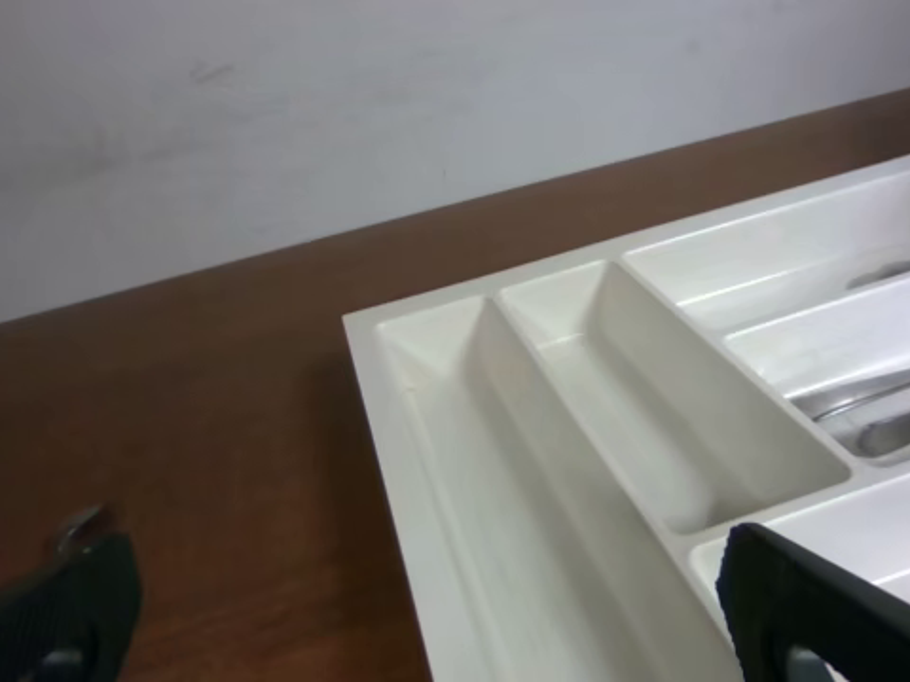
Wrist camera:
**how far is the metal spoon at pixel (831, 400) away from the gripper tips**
It's 11.9 in.

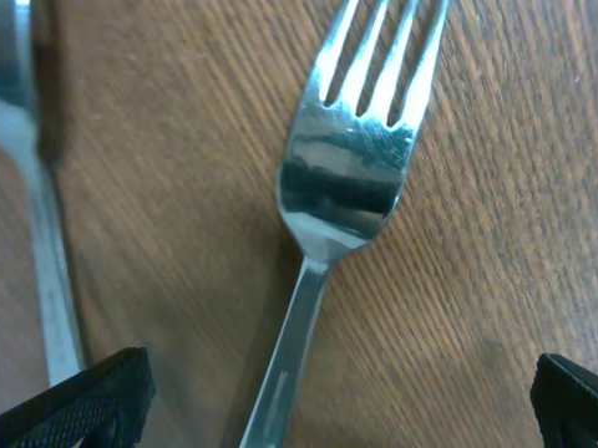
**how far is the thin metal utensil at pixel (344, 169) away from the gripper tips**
It's 1.8 in.

